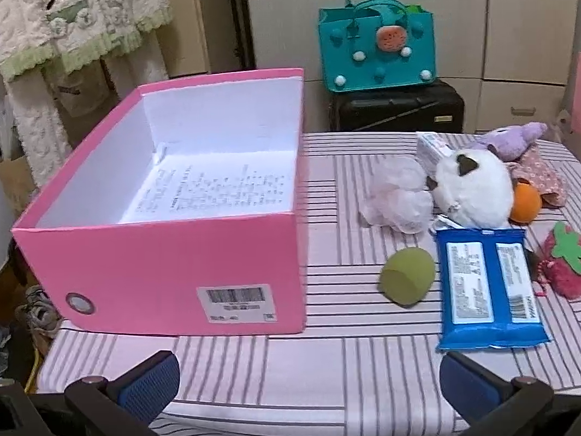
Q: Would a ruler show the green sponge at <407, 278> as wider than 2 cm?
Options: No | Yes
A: Yes
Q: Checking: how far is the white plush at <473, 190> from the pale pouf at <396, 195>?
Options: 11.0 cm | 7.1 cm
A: 7.1 cm
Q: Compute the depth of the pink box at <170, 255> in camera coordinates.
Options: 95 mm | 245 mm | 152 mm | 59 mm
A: 245 mm
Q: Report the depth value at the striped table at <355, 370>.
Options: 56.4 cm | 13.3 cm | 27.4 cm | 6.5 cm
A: 27.4 cm
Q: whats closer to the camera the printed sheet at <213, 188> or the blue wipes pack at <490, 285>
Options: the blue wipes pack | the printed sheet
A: the blue wipes pack
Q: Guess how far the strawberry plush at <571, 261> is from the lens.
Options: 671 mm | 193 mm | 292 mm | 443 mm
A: 292 mm
